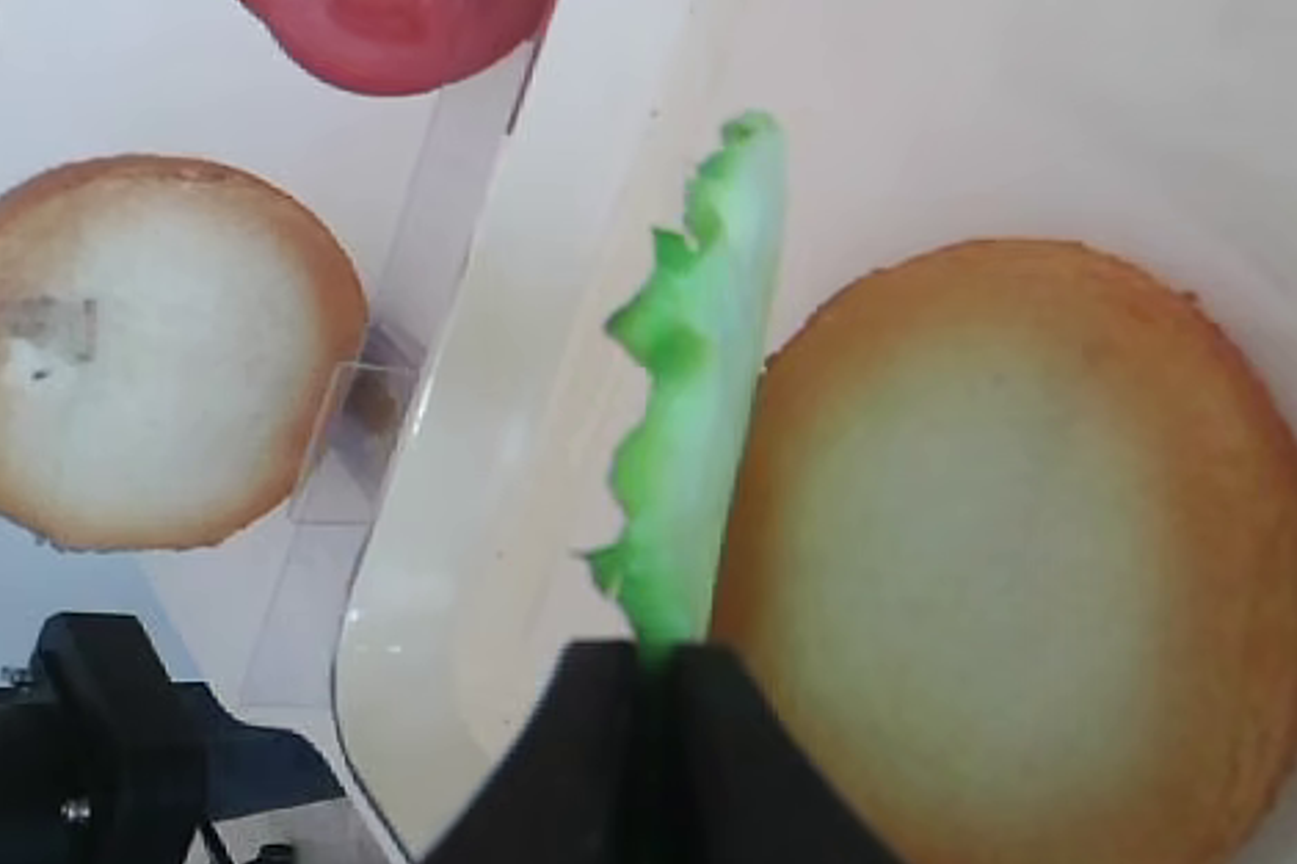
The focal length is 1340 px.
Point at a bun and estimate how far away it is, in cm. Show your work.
Pixel: (1022, 570)
Edge pixels: (821, 306), (1255, 832)
Size in the image = sqrt((1255 - 821)^2 + (832 - 306)^2) = 682 px
Real size ≈ 9.4 cm
Depth = focal length * real size / size in the image = 1340 * 9.4 / 682 = 18.5 cm
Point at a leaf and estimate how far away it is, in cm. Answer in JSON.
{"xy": [691, 390], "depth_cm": 12.4}
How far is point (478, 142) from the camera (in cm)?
30.7
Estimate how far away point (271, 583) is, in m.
0.373
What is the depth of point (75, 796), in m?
0.421
